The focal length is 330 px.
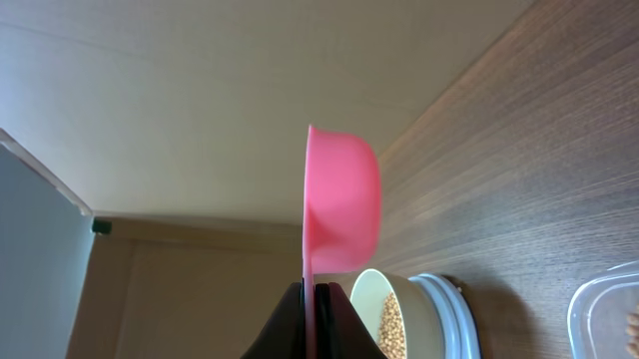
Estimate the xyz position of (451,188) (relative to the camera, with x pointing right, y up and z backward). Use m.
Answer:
(0.190, -0.014, -0.452)

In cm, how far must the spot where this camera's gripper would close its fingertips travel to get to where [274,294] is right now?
112.3

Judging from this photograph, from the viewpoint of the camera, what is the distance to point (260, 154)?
2.279 feet

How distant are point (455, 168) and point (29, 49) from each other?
0.597 meters

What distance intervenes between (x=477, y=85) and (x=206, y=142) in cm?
49.2

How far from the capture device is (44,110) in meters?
0.551

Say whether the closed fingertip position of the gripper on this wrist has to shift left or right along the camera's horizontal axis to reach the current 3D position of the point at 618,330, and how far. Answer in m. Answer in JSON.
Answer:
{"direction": "right", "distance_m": 0.193}

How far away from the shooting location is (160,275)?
109.1 cm

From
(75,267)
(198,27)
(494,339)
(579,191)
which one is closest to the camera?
(579,191)

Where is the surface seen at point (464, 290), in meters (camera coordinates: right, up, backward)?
(0.186, -0.141, -0.404)

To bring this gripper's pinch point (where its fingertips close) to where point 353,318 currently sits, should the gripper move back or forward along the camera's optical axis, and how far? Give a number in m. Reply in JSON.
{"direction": "back", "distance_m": 0.025}

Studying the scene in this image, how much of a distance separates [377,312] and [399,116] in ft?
1.059

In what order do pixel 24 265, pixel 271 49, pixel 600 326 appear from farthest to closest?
pixel 24 265, pixel 271 49, pixel 600 326

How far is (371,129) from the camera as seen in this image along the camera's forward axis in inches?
23.63

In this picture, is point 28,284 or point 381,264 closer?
point 381,264

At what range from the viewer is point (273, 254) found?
3.907 ft

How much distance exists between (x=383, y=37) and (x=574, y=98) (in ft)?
0.697

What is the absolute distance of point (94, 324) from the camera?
1.009 m

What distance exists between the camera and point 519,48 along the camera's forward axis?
0.364 metres

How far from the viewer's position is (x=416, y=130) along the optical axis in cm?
56.3

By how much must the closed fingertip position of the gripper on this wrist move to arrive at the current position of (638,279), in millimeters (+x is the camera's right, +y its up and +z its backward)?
(182, -22, -87)

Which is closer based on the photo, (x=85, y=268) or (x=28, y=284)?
(x=28, y=284)

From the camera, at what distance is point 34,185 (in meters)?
0.882

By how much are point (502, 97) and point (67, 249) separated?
1219 millimetres

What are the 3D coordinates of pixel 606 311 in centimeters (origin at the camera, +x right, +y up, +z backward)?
(18.4, -8.4, -20.3)

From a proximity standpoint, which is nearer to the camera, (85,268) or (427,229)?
(427,229)

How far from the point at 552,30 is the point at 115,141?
72.6 cm
